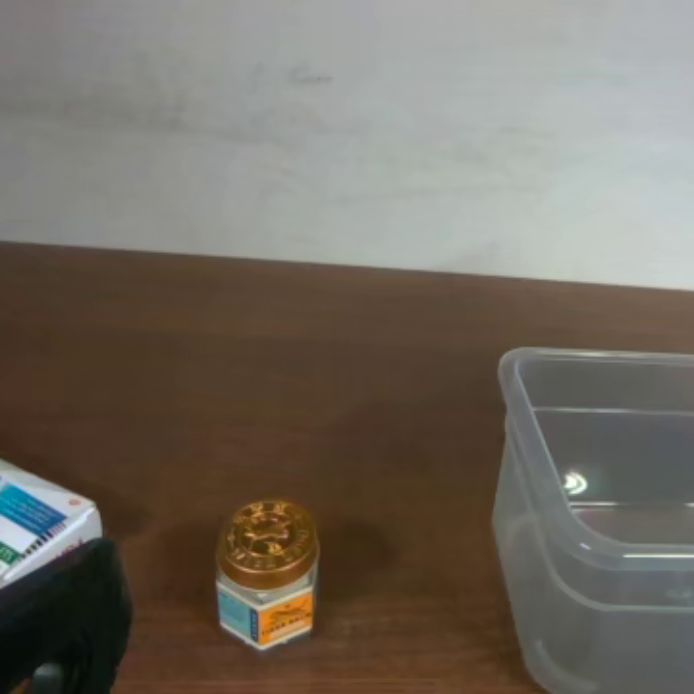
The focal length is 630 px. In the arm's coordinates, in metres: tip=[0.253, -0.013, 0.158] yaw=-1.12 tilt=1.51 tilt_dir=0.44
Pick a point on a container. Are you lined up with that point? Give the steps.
Container: at (675, 452)
Where the gripper would land if lowered vertically: below the picture
Gap right in the picture ≈ 0.150 m
Gap up in the picture ≈ 0.209 m
Picture right, in the arm's axes = (cos(yaw), sin(yaw)) = (cos(-1.12), sin(-1.12)) = (0.436, -0.900)
Picture up, in the arm's axes = (-sin(yaw), cos(yaw)) = (0.900, 0.436)
Move = gap right · picture right + gap up · picture up = 0.150 · (0.436, -0.900) + 0.209 · (0.900, 0.436) = (0.254, -0.044) m
Target = tip + move = (0.253, -0.013) + (0.254, -0.044) = (0.507, -0.057) m
Length of the move = √(0.254² + (-0.044)²) = 0.258 m
Lined up (within 0.02 m)? 0.258 ≥ 0.02, so no
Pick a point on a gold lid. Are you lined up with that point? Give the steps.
Gold lid: at (268, 536)
Where the gripper would land if lowered vertically: below the picture
Gap right in the picture ≈ -0.052 m
Gap up in the picture ≈ 0.113 m
Picture right, in the arm's axes = (cos(yaw), sin(yaw)) = (cos(-1.12), sin(-1.12)) = (0.436, -0.900)
Picture up, in the arm's axes = (-sin(yaw), cos(yaw)) = (0.900, 0.436)
Move = gap right · picture right + gap up · picture up = -0.052 · (0.436, -0.900) + 0.113 · (0.900, 0.436) = (0.079, 0.096) m
Target = tip + move = (0.253, -0.013) + (0.079, 0.096) = (0.332, 0.083) m
Length of the move = √(0.079² + 0.096²) = 0.124 m
Lined up (within 0.02 m)? 0.124 ≥ 0.02, so no
